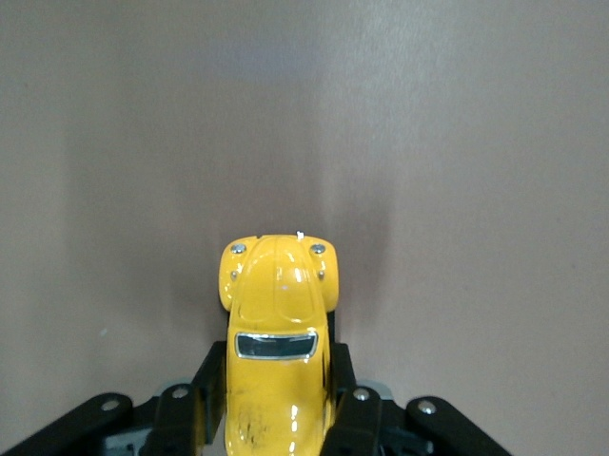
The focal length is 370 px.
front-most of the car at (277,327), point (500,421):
the car at (277,327)
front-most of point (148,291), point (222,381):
point (222,381)
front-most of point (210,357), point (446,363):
point (210,357)
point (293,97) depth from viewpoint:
0.155 m
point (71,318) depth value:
0.161 m
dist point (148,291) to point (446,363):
0.136 m
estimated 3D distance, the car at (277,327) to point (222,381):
0.032 m
